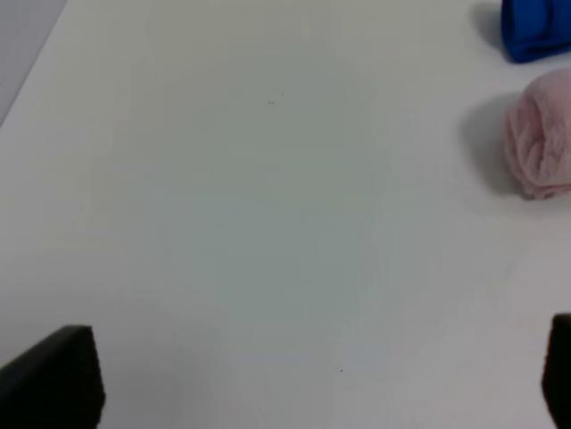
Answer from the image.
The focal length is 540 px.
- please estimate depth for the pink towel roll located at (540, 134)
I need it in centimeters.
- 40.0 centimeters
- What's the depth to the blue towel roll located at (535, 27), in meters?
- 0.495 meters
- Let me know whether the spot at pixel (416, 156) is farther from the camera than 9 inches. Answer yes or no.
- yes
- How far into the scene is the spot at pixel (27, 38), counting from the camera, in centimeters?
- 51.0 centimeters
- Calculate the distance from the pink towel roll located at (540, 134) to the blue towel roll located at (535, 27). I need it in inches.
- 6.0 inches
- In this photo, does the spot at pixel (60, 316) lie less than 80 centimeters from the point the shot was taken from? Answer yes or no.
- yes
